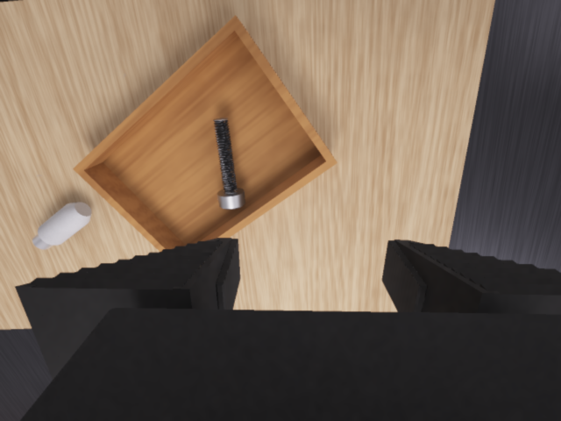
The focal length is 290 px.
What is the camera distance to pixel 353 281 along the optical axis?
249mm

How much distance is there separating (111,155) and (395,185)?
20.5 centimetres

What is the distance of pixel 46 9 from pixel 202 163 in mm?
125

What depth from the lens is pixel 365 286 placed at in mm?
251

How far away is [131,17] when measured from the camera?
0.176 metres

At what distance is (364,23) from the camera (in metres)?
0.175

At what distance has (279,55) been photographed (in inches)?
7.18

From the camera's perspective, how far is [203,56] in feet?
0.531

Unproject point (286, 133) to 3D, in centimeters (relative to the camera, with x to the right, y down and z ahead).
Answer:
(0.4, -5.2, 19.8)

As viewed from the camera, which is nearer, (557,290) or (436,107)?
(557,290)

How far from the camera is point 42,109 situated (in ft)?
0.651

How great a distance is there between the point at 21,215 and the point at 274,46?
232 millimetres

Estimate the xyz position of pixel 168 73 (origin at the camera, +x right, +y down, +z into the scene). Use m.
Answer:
(-0.072, -0.088, 0.188)

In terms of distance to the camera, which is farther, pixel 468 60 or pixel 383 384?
pixel 468 60

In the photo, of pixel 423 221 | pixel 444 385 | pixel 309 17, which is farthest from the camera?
pixel 423 221

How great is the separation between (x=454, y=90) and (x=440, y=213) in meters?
0.087

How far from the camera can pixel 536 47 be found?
7.07 inches
